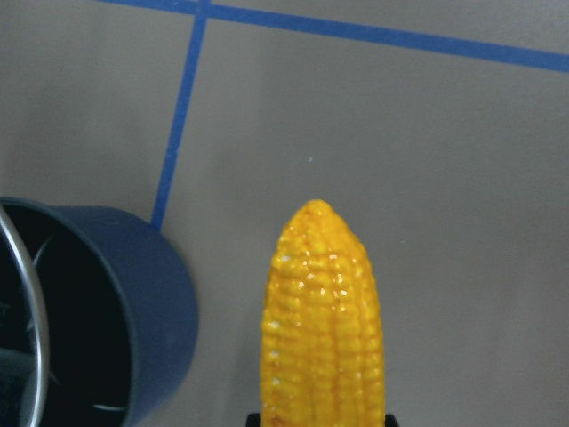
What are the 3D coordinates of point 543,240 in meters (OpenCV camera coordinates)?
(0.154, 0.017, 0.243)

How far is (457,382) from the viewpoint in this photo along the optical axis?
258 millimetres

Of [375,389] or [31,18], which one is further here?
[31,18]

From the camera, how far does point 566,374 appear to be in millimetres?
241

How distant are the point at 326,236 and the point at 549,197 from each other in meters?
0.182

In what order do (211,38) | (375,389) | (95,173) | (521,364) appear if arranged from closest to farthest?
1. (375,389)
2. (521,364)
3. (211,38)
4. (95,173)

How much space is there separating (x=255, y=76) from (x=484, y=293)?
20.7cm

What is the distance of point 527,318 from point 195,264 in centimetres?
22.2

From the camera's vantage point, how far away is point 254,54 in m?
0.288

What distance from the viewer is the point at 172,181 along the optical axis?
30.7 cm

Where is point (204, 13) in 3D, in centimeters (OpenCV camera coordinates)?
(-5.8, -14.4, 29.8)

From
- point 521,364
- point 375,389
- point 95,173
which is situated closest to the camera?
point 375,389

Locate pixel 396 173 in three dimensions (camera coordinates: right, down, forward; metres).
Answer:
(0.072, -0.025, 0.264)

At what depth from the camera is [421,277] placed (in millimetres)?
262

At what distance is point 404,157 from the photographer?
0.263 m

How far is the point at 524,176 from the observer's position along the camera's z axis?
245mm

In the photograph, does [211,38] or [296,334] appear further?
[211,38]

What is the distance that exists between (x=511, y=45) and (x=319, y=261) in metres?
0.208

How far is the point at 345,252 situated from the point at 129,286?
157mm

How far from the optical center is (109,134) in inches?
12.64

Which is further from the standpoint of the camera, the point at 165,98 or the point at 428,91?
the point at 165,98

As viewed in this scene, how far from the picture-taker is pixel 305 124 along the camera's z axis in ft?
0.917

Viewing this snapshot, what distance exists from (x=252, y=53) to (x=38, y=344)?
219 mm
